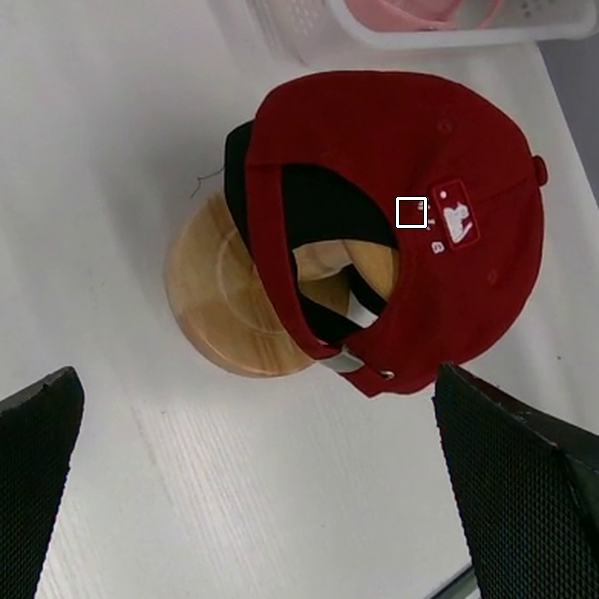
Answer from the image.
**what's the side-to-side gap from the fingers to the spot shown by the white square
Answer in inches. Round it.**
right: 3 inches

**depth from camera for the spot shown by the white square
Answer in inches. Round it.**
about 10 inches

